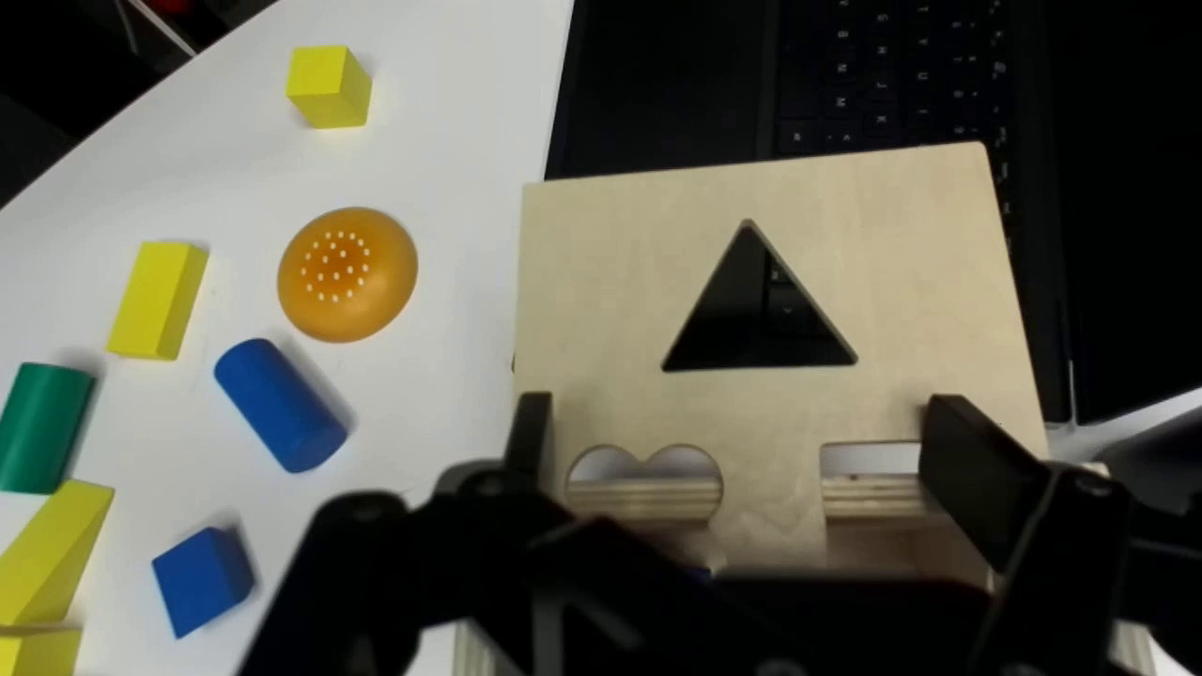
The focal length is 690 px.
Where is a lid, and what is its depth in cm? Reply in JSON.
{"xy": [616, 309], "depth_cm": 17.8}
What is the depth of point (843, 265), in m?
0.174
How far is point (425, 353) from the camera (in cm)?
32.9
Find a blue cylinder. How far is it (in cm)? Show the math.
Pixel: (281, 403)
Edge pixels: (231, 348), (325, 460)
Size in the image = sqrt((325 - 231)**2 + (460 - 348)**2) = 146 px
Real size ~ 6.6 cm
Distance from the camera = focal length * real size / size in the image = 690 * 6.6 / 146 = 31.2 cm
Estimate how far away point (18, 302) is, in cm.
37.7
